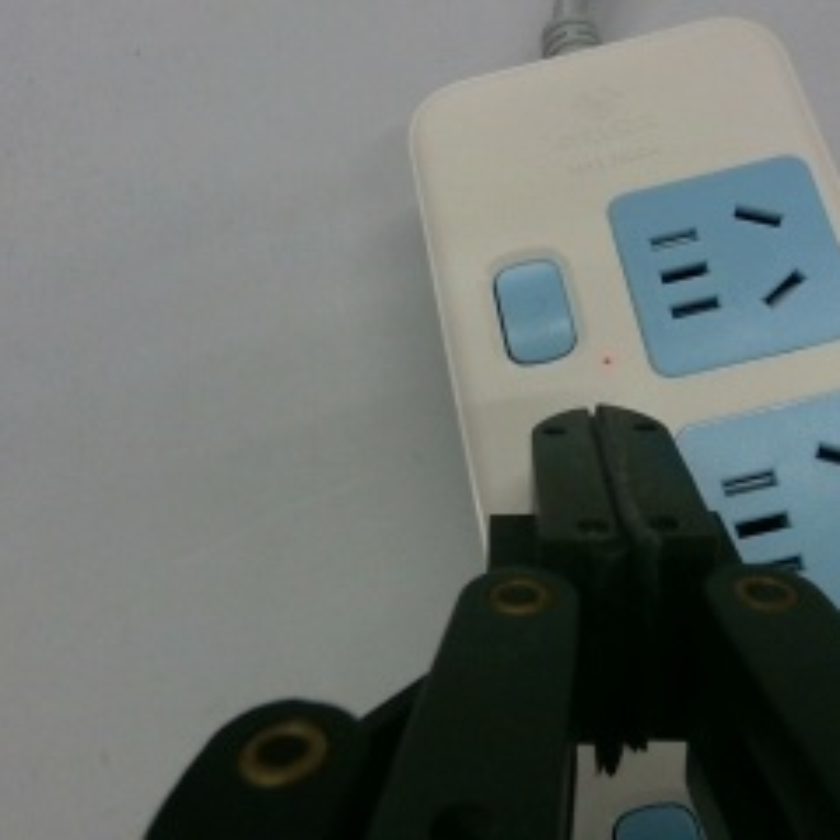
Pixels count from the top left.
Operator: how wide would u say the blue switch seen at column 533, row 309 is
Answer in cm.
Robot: 1.1 centimeters
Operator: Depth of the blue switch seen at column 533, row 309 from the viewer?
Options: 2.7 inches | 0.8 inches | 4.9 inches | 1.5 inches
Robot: 4.9 inches
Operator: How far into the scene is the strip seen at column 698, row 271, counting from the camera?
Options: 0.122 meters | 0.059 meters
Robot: 0.122 meters
